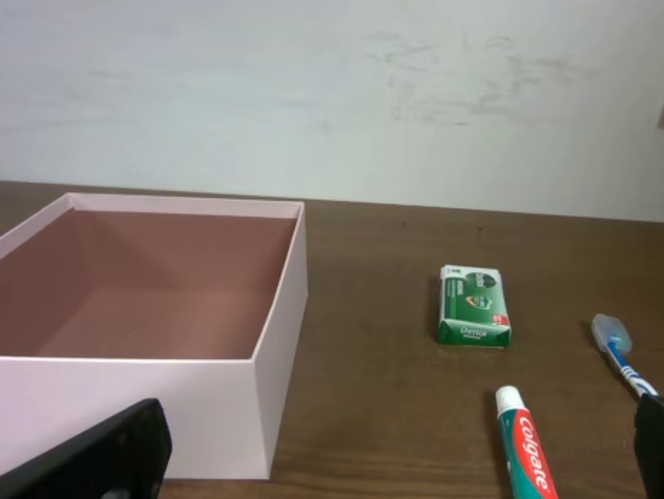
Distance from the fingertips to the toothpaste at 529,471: 20.0 cm.
